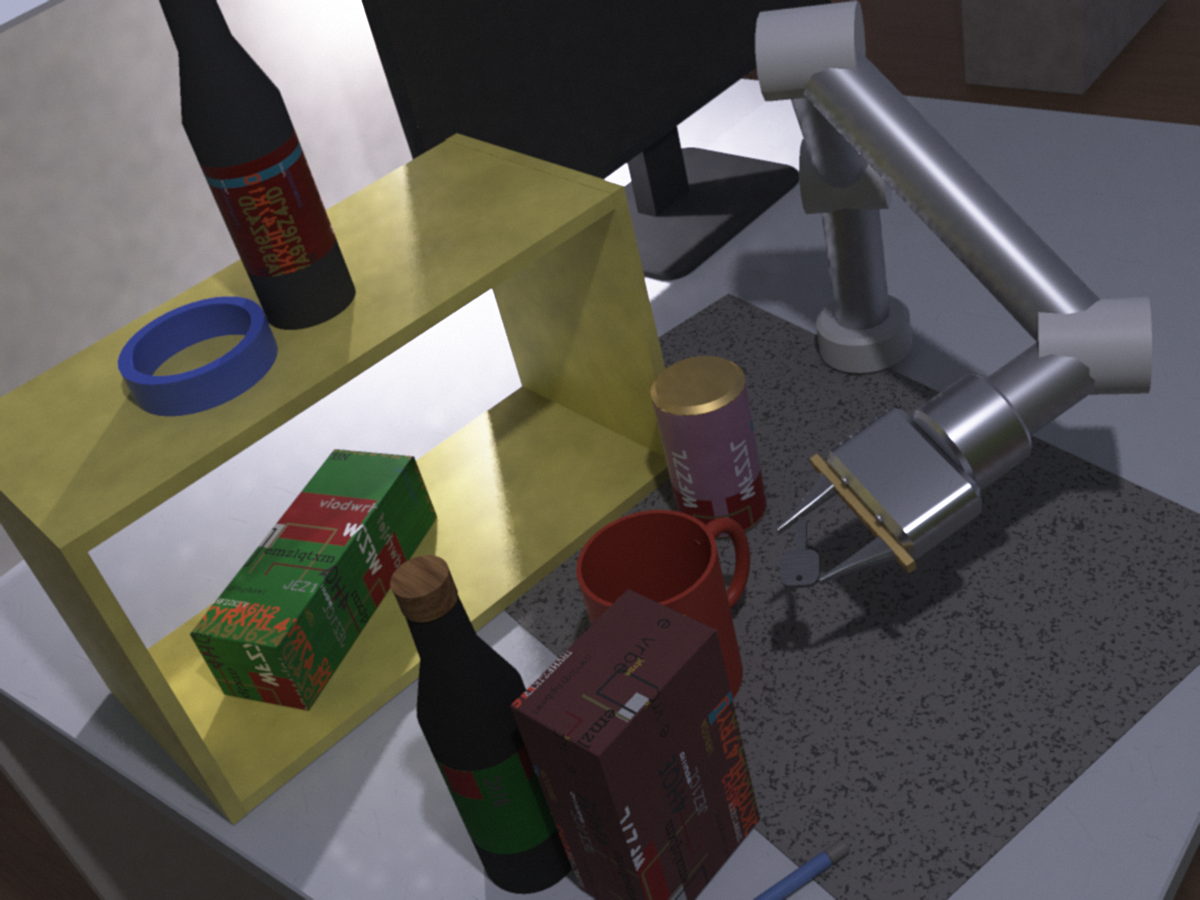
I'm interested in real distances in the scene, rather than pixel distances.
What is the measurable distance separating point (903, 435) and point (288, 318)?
1.268 ft

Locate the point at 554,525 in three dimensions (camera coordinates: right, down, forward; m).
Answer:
(-0.034, 0.057, 1.016)

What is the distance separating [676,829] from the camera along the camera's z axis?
718 millimetres

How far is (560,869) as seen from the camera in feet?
2.569

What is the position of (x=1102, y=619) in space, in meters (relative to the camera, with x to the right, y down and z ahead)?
(0.317, 0.107, 0.850)

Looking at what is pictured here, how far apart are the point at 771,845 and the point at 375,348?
0.374 m

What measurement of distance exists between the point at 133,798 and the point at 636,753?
816 millimetres

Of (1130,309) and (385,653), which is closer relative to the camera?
(1130,309)

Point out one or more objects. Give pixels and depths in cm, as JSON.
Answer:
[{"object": "can", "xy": [710, 440], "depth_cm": 92.2}, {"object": "box", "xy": [316, 579], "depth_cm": 92.7}]

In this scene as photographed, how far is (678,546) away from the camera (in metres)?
0.866

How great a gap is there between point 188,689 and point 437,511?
0.228 metres

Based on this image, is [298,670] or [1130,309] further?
[298,670]

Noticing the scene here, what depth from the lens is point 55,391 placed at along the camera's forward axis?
0.856 meters

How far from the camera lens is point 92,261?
1132 mm

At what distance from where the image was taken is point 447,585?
66.4 centimetres

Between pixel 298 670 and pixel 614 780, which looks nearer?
pixel 614 780

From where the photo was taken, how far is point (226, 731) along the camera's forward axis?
0.922 meters

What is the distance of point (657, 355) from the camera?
3.245 ft
